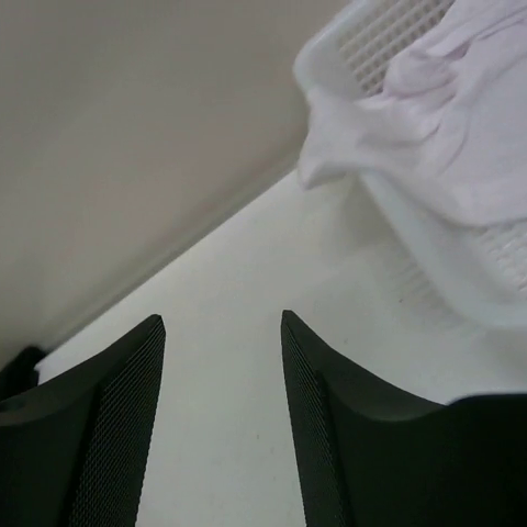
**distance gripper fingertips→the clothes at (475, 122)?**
371 mm

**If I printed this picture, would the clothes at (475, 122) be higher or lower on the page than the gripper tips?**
higher

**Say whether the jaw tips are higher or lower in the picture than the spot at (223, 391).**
higher

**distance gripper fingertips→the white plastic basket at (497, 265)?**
275 mm

